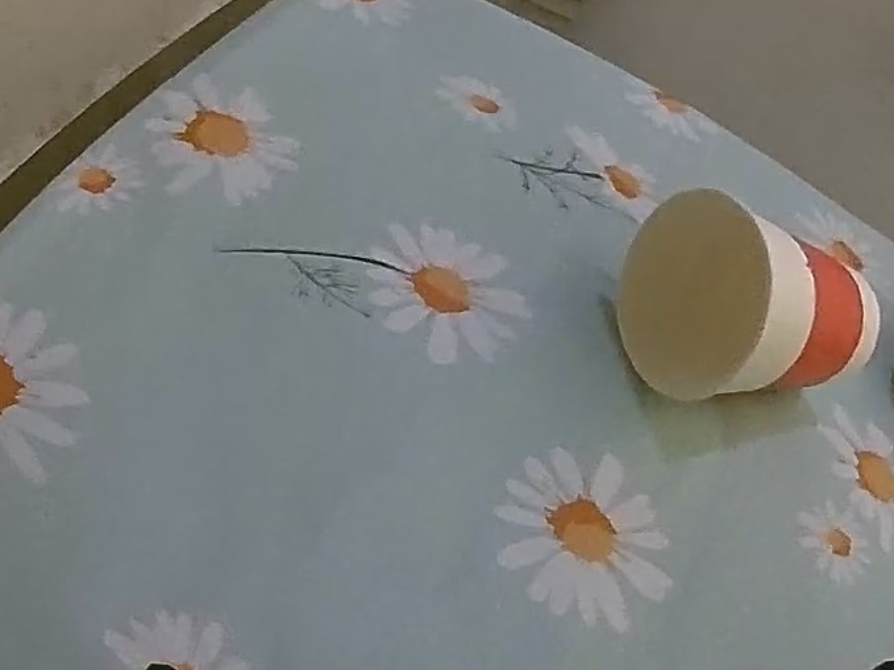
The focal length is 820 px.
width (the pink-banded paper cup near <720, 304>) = 2.6 in
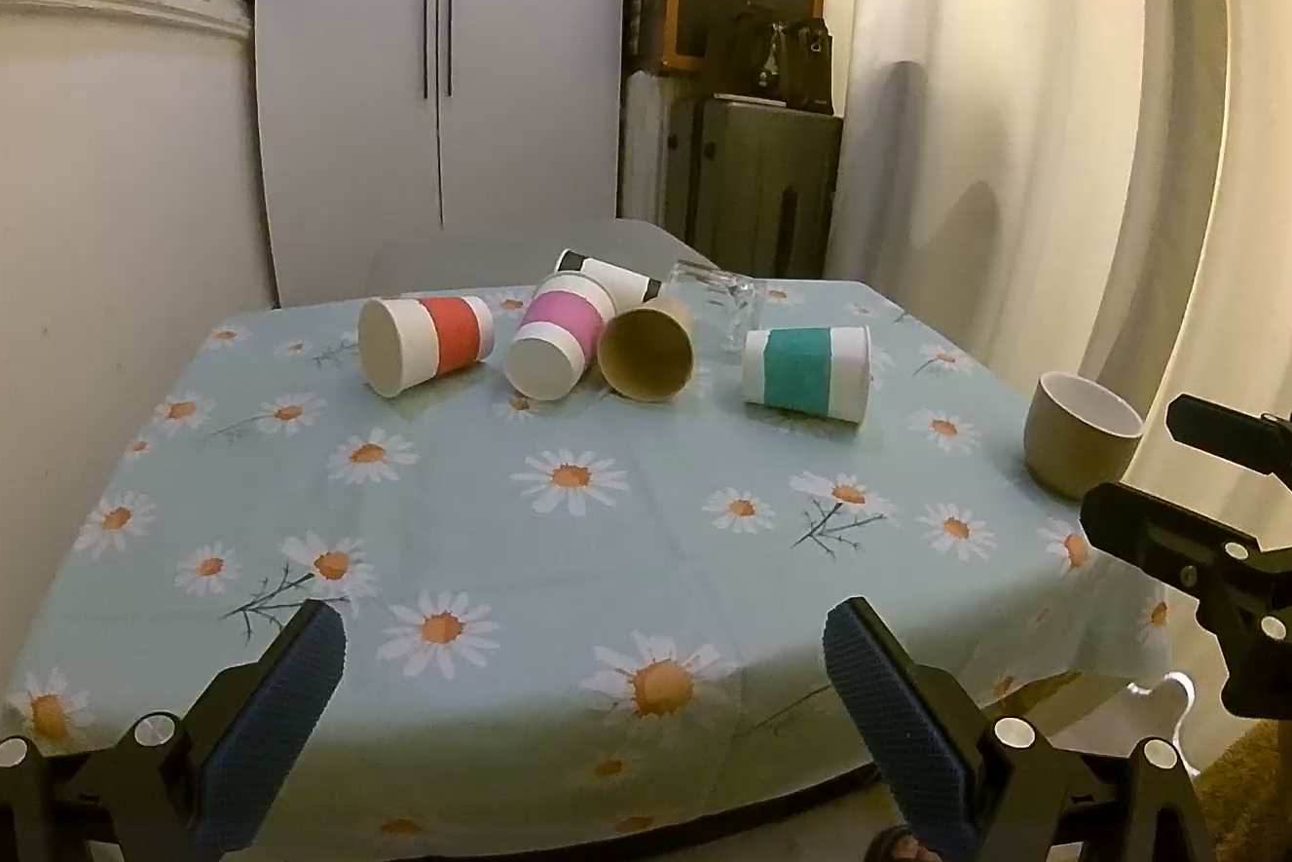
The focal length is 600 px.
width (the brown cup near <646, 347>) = 2.8 in
